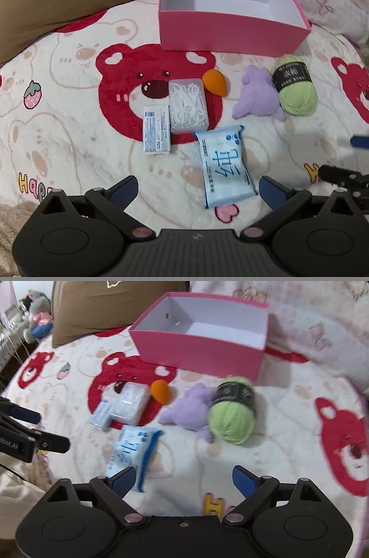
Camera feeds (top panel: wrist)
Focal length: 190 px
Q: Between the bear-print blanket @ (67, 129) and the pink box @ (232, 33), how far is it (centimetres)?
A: 34.1
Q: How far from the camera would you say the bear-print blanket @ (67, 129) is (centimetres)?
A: 29.0
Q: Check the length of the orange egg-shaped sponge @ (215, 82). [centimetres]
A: 5.7
